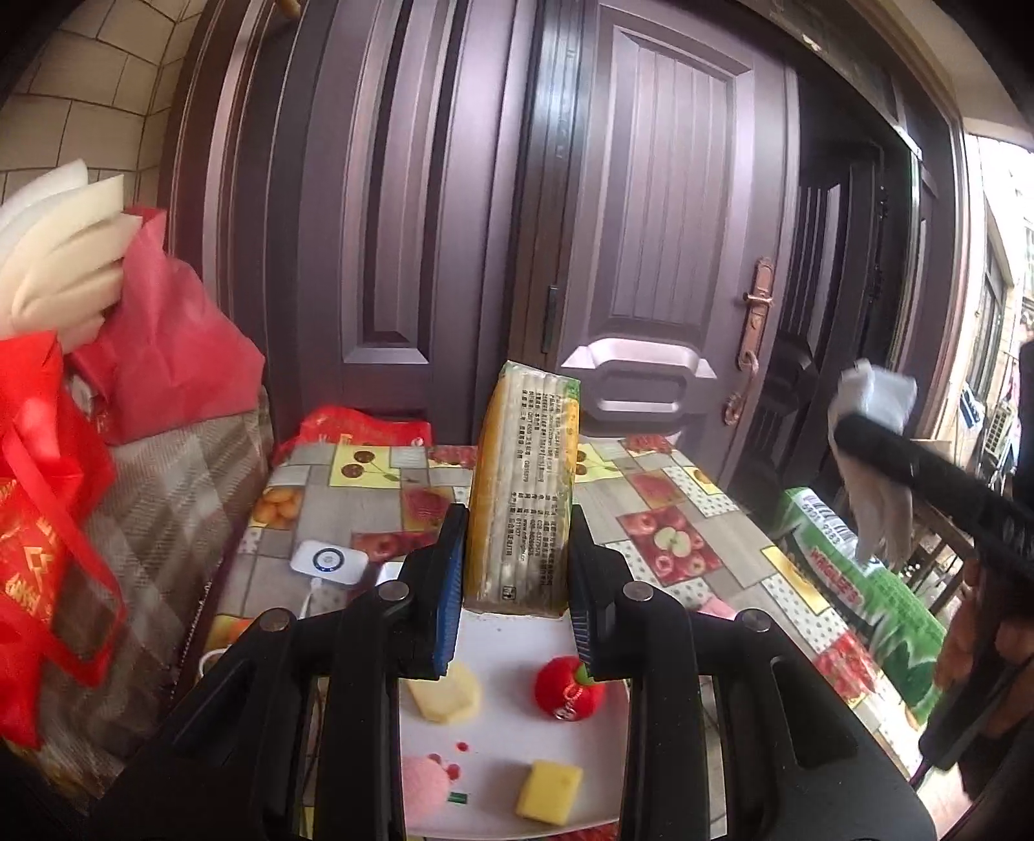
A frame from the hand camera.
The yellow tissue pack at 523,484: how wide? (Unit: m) I'd estimate 0.028 meters.
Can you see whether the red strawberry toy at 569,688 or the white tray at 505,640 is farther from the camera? The more distant is the white tray.
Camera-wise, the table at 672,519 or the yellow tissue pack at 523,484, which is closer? That would be the yellow tissue pack.
